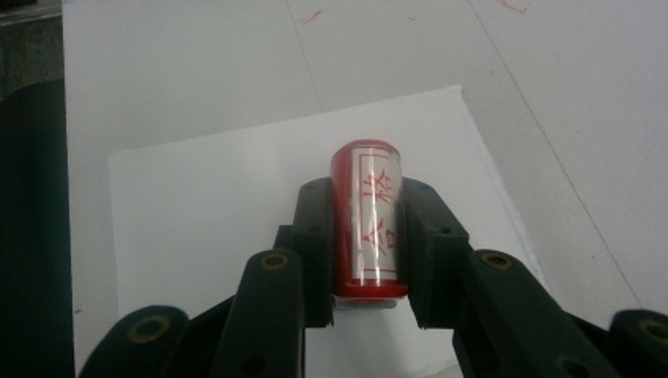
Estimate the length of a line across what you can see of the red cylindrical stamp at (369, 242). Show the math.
Real span ≈ 4.2 cm
Edges: (366, 140), (371, 298)
Apparent span = √((371 − 366)² + (298 − 140)²) = 158 px
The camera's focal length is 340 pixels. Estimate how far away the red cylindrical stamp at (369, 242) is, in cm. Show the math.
Depth = focal length × real span ÷ apparent span = 340 × 4.2 ÷ 158 = 9.0 cm
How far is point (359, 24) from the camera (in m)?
0.17
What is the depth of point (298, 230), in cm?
7.7
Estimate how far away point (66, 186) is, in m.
0.15
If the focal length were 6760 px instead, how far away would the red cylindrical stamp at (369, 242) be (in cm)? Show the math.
Depth = focal length × real span ÷ apparent span = 6760 × 4.2 ÷ 158 = 179.7 cm
